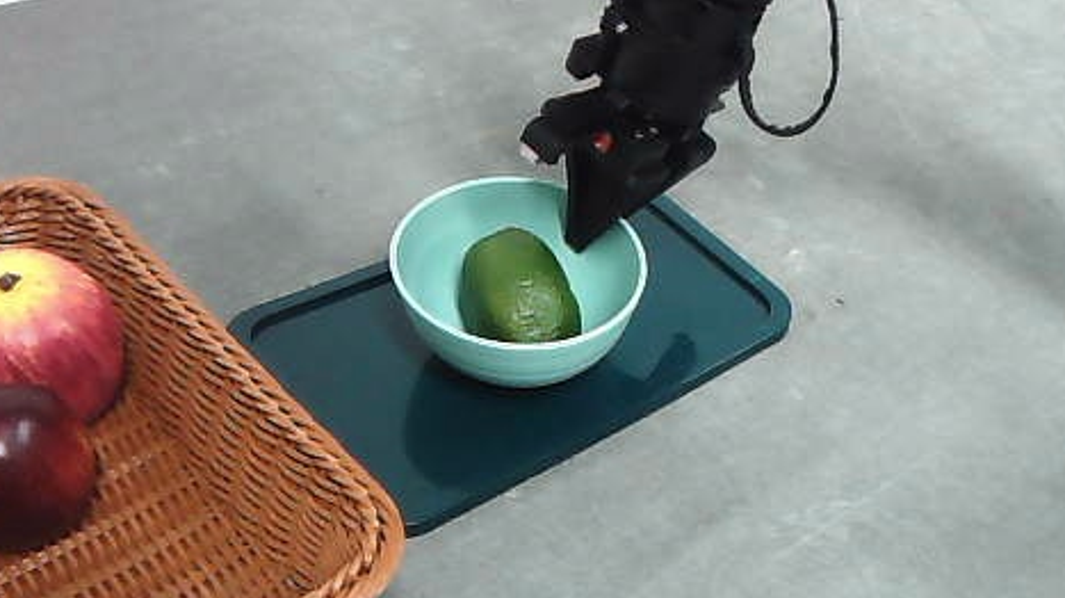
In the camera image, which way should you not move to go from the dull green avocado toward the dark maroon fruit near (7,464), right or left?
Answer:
right
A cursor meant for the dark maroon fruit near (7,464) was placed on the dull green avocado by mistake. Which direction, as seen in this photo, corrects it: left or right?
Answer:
left
